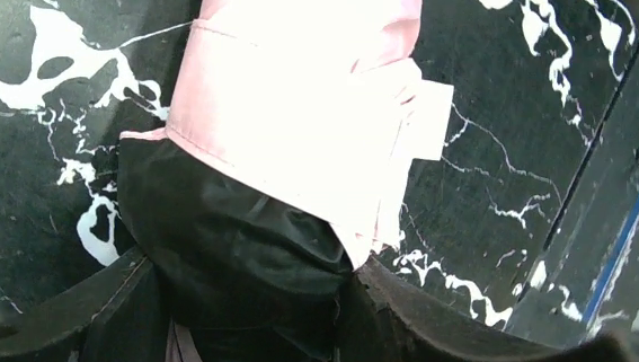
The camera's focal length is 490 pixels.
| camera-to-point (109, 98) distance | 129 millimetres |
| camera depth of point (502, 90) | 223 millimetres |
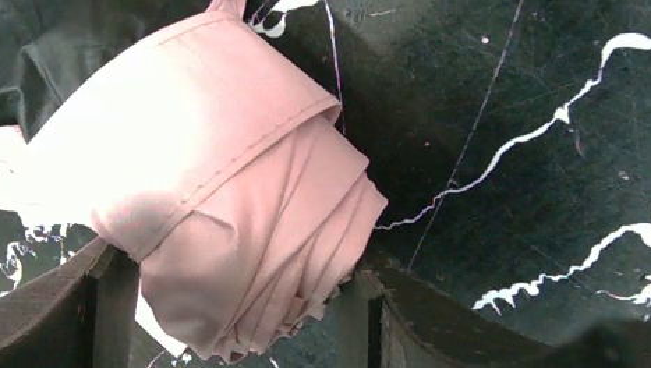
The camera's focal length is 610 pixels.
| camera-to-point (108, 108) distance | 103 millimetres |
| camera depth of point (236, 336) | 113 millimetres |
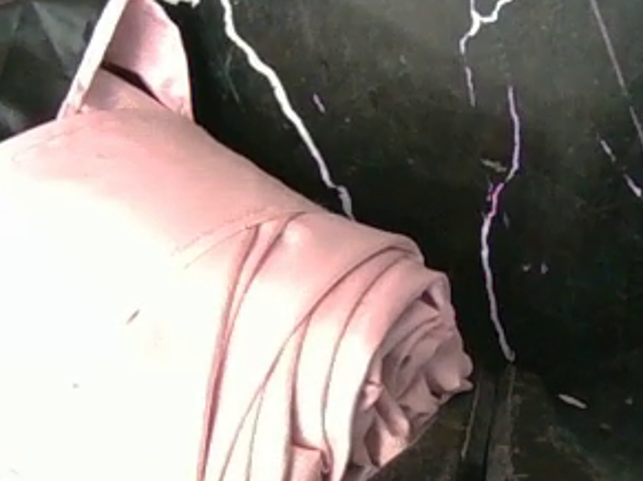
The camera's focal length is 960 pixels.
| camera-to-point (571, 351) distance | 139 millimetres |
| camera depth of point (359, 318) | 120 millimetres |
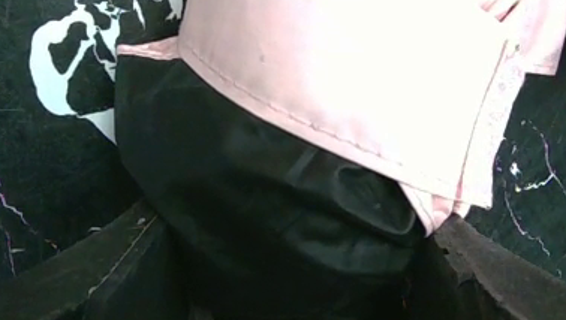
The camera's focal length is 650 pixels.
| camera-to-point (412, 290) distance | 117 millimetres |
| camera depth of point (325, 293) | 108 millimetres |
